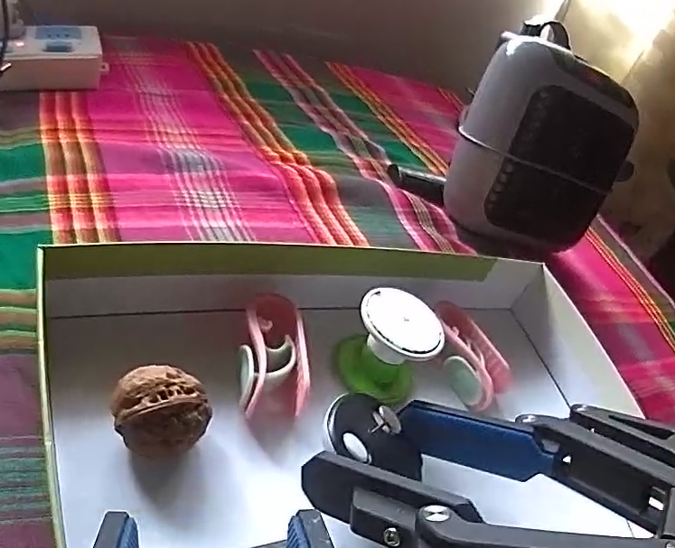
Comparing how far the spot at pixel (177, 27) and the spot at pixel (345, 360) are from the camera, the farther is the spot at pixel (177, 27).
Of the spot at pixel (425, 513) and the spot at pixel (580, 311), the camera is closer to the spot at pixel (425, 513).
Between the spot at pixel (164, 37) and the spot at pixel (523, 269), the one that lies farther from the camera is the spot at pixel (164, 37).
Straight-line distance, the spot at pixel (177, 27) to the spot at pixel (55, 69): 21.2 centimeters.
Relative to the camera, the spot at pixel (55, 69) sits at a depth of 31.7 centimeters.
